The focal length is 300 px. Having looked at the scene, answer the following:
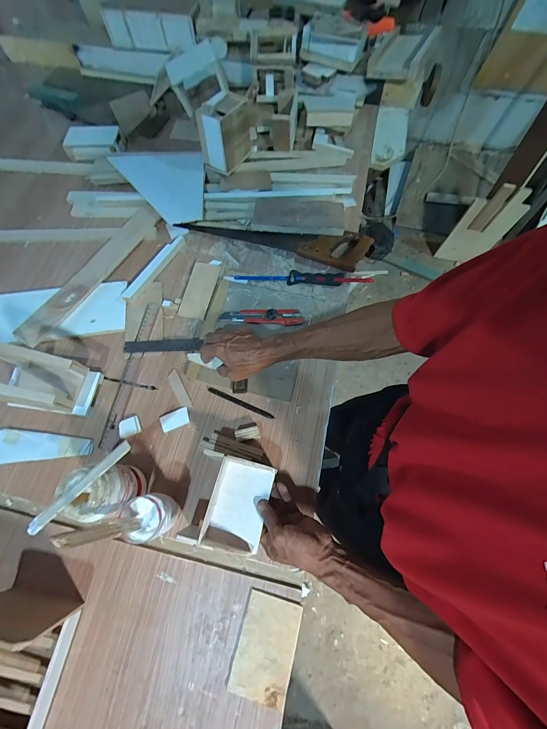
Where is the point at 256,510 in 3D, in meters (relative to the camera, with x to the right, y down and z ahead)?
(-0.025, 0.220, 0.453)

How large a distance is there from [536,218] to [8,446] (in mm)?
2152

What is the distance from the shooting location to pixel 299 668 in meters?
0.998

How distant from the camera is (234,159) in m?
0.729

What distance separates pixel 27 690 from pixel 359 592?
1.611 feet

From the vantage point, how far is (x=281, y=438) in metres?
0.550

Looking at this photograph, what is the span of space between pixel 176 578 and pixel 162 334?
434 millimetres

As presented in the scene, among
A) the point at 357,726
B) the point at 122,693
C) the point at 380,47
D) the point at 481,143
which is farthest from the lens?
the point at 481,143

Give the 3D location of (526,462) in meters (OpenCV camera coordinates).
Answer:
(0.157, 0.061, 0.186)

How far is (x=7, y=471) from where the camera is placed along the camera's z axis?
21.17 inches

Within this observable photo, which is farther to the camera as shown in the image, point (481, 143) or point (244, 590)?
point (481, 143)

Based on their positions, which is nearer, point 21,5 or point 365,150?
point 365,150

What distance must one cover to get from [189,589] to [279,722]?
206 mm

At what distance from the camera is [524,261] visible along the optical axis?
0.763ft

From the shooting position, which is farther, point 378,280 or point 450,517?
point 378,280

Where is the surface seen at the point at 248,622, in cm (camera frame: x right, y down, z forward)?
(-3.8, 38.6, 45.1)

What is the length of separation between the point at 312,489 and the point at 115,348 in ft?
1.549

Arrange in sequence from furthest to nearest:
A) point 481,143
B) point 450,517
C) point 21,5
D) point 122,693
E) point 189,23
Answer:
1. point 481,143
2. point 21,5
3. point 189,23
4. point 122,693
5. point 450,517

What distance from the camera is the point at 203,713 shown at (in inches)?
16.54

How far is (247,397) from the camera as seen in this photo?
584 millimetres

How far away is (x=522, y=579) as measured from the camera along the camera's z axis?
0.588 ft

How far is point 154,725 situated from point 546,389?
0.629 metres

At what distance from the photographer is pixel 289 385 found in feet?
1.864
